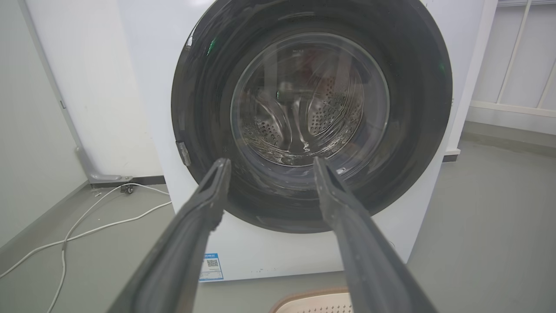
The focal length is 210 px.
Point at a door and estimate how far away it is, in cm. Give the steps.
Pixel: (417, 109)
Opposite edges: (171, 116), (448, 116)
Size in pixels = 448 - 171 = 277 px
Actual size: about 49.0 cm
Depth = focal length * actual size / size in pixels = 210 * 49.0 / 277 = 37.1 cm
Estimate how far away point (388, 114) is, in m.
0.405
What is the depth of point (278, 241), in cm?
53.8
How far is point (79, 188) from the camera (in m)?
1.013
